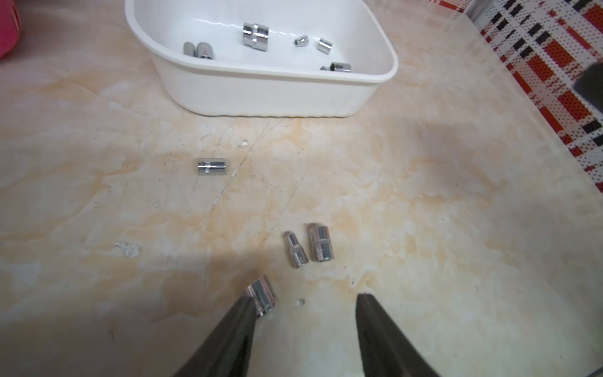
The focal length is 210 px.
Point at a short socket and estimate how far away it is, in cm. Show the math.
Location: (296, 249)
Edge pixels: (287, 231), (302, 265)
Size in the image = √((302 − 287)² + (265 − 231)²) = 37 px
Physical size ≈ 2.8 cm
Depth = focal length × physical size ÷ size in the image = 210 × 2.8 ÷ 37 = 15.9 cm
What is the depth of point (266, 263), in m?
0.167
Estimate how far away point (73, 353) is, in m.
0.118
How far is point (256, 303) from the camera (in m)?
0.140
